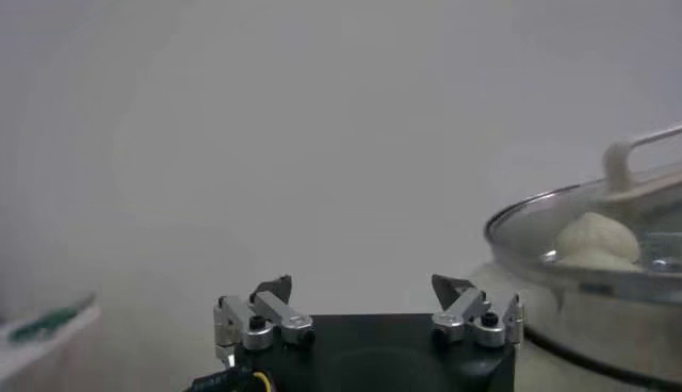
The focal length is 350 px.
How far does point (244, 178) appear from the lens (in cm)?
58.6

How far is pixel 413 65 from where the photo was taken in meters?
0.58

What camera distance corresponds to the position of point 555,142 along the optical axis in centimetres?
60.9

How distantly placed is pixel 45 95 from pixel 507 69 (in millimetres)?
756

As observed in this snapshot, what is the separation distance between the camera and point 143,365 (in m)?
0.61

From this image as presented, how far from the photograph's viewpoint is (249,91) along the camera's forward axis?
571mm

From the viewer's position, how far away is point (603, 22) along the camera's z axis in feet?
1.93

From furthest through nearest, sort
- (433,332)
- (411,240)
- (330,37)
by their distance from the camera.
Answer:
(411,240), (330,37), (433,332)

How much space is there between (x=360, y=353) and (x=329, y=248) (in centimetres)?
46.4

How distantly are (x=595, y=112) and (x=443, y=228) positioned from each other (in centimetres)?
33.4

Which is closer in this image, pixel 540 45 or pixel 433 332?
pixel 433 332

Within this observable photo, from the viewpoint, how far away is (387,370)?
0.13 metres

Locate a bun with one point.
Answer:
(594, 239)

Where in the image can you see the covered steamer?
(597, 266)

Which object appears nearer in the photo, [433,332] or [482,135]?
[433,332]

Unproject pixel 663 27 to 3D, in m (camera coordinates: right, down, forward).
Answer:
(0.548, -0.296, 0.598)

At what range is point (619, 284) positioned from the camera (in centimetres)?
20.3

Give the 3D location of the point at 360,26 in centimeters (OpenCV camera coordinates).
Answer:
(2.7, -28.3, 56.9)

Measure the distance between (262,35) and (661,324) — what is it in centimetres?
58.6
